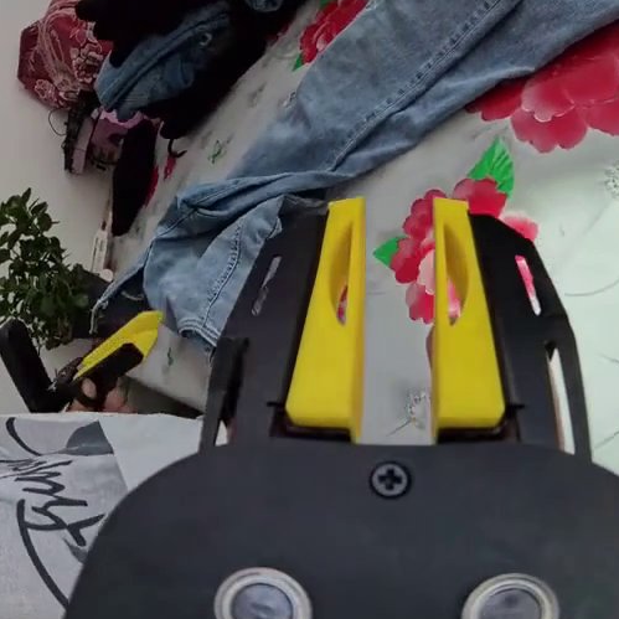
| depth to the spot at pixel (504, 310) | 7 centimetres. |
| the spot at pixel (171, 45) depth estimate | 56 centimetres. |
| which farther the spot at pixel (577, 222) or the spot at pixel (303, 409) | The spot at pixel (577, 222). |
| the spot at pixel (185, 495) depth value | 6 centimetres. |
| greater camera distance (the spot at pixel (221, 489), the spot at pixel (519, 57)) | The spot at pixel (519, 57). |
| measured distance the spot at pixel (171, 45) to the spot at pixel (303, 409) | 79 centimetres. |
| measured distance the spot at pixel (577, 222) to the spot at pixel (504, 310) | 20 centimetres. |
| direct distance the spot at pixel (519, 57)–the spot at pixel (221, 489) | 34 centimetres. |
